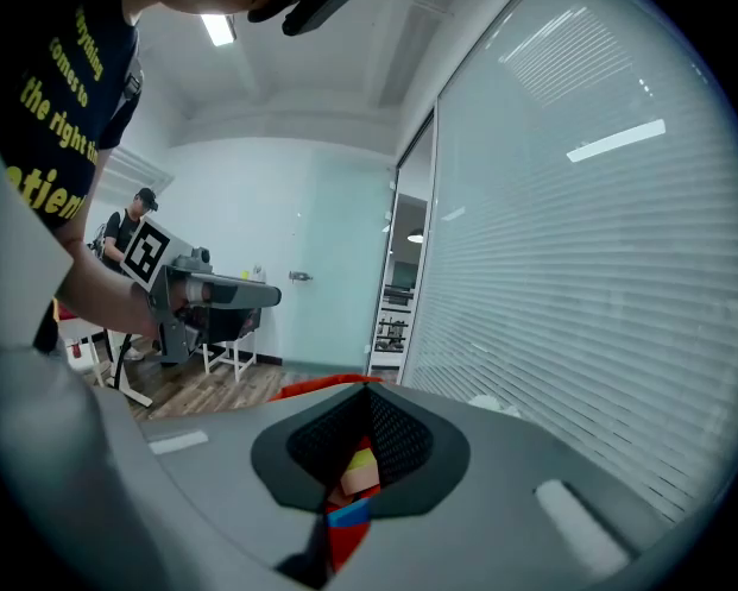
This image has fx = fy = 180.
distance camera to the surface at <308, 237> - 5.4 feet
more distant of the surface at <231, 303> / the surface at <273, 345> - The surface at <273, 345>
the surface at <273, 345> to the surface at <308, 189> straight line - 5.4 feet
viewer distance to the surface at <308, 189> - 5.2 feet
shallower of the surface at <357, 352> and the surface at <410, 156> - The surface at <410, 156>
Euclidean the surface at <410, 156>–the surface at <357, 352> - 6.8 feet
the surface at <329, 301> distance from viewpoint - 5.8 feet
